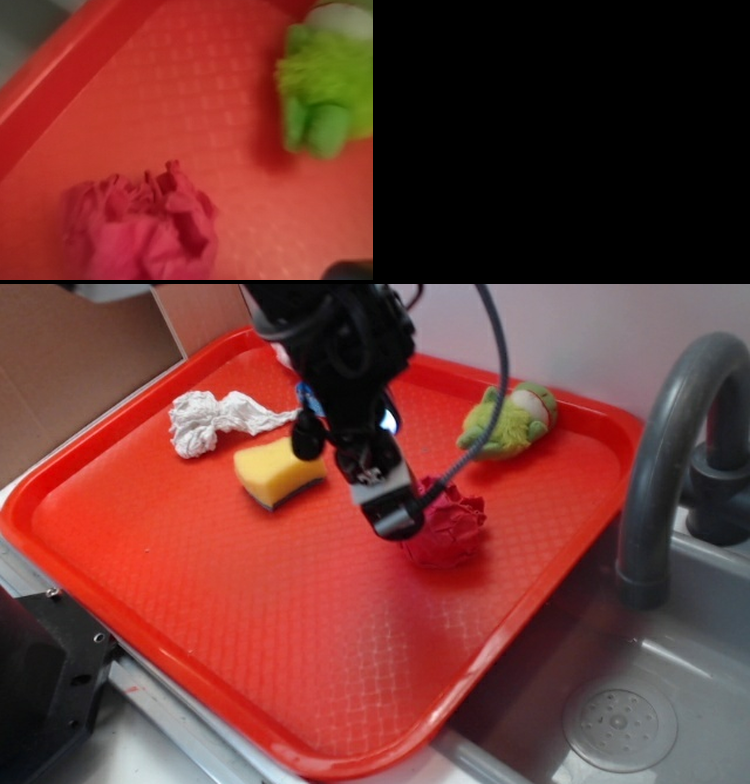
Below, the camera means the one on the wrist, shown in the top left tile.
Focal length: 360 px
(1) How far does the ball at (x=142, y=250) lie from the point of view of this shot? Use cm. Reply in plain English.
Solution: I'd say 8.4 centimetres.
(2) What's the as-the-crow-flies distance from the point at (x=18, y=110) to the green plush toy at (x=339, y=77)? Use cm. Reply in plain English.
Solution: Around 11.0 centimetres.
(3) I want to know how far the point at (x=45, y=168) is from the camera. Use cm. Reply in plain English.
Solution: That's 12.9 centimetres.
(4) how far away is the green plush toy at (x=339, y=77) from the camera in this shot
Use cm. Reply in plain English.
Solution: 12.0 centimetres or so.
